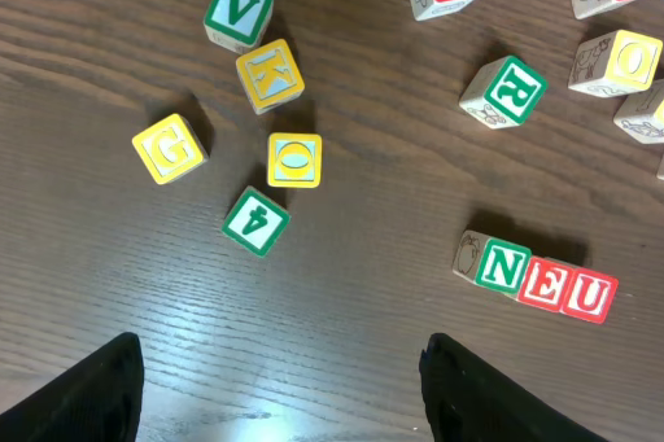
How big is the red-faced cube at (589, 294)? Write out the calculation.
Real size ≈ 3.0 cm
Edge pixels: (582, 318), (597, 273)
Size in the image = sqrt((597 - 582)^2 + (318 - 273)^2) = 47 px
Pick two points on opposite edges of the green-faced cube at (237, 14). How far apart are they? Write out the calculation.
Real size ≈ 3.2 cm
Edge pixels: (211, 4), (266, 27)
Size in the image = sqrt((266 - 211)^2 + (27 - 4)^2) = 60 px
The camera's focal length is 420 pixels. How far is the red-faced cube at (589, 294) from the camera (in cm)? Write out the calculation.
Depth = focal length * real size / size in the image = 420 * 3.0 / 47 = 26.8 cm
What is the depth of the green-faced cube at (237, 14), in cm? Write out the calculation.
Depth = focal length * real size / size in the image = 420 * 3.2 / 60 = 22.4 cm
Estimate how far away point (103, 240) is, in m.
0.265
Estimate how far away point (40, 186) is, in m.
0.259
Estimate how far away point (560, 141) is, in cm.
27.7
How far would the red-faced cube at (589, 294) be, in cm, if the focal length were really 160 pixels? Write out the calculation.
Depth = focal length * real size / size in the image = 160 * 3.0 / 47 = 10.2 cm
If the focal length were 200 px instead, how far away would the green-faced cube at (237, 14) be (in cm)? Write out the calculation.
Depth = focal length * real size / size in the image = 200 * 3.2 / 60 = 10.7 cm
